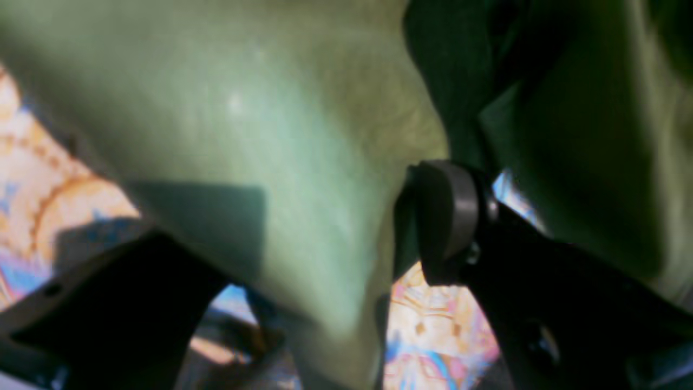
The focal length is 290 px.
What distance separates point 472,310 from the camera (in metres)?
0.180

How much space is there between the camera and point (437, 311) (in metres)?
0.164

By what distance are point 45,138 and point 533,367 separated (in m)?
0.141

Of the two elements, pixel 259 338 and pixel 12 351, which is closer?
pixel 12 351

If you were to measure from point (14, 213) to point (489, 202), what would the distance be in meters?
0.129

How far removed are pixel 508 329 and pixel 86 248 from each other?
4.76 inches

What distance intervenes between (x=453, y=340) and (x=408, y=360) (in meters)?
0.034

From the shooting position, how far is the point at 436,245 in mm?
84

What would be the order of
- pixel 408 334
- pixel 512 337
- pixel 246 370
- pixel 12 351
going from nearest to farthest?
1. pixel 12 351
2. pixel 512 337
3. pixel 246 370
4. pixel 408 334

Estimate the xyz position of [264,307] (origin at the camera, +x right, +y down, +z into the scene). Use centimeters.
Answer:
(-3.4, 4.3, 11.5)

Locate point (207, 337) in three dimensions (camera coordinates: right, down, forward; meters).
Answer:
(-0.052, 0.050, 0.105)

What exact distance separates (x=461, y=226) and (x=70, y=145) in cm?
11.3

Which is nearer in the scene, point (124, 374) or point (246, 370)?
point (124, 374)

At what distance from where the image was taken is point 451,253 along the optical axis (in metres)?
0.081

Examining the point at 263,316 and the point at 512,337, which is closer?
the point at 512,337

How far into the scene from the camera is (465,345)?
17.6cm

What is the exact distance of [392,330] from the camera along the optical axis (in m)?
0.148

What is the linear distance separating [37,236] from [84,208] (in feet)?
0.043

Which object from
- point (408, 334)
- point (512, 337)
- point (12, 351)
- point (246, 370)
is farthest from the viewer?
point (408, 334)

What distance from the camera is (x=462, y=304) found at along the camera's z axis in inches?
6.89

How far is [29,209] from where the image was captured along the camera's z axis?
3.18 inches

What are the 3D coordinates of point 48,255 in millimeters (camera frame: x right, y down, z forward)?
(-87, 16, 83)

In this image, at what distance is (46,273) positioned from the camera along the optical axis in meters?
0.083
